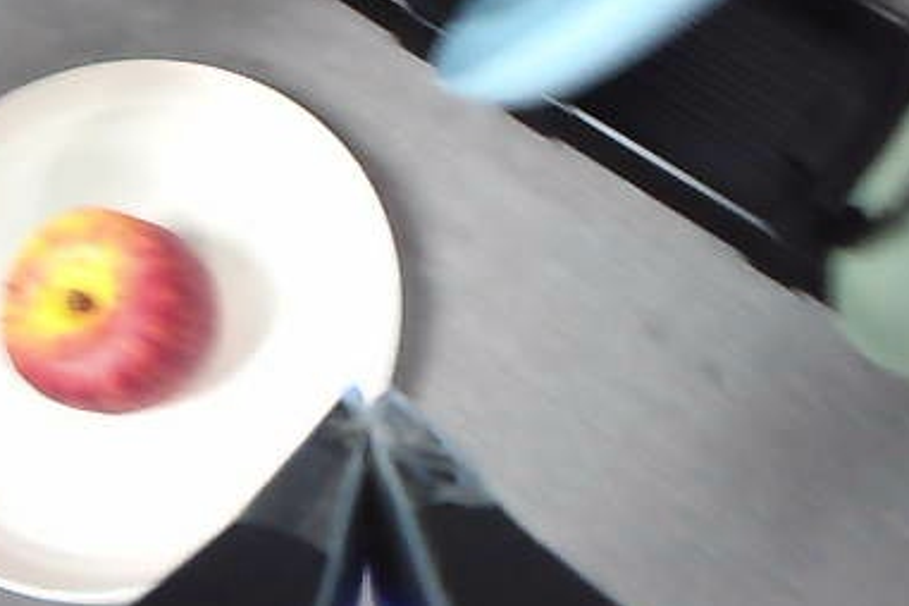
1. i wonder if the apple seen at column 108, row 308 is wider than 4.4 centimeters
yes
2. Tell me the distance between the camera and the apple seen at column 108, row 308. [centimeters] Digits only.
34.2
